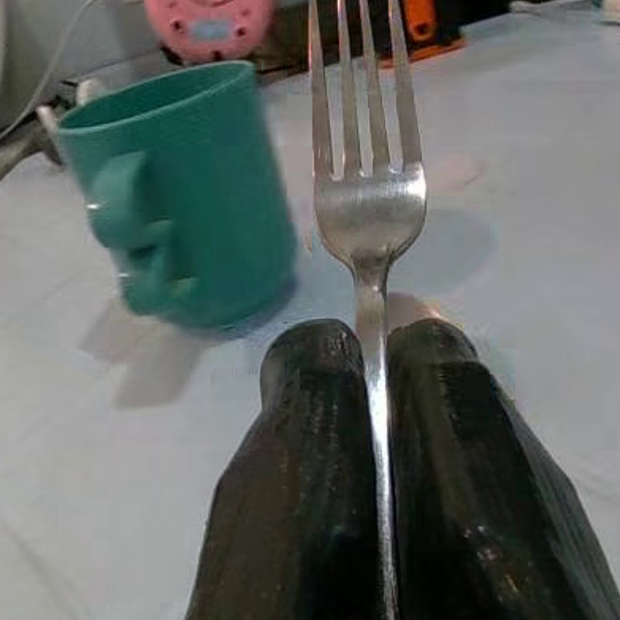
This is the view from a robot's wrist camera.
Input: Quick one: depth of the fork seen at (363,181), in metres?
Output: About 0.130 metres from the camera.
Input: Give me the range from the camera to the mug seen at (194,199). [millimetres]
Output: About 218 millimetres from the camera.
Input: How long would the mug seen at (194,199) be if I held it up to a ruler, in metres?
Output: close to 0.109 metres
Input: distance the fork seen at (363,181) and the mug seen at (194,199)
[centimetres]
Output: I'd say 10.2 centimetres.
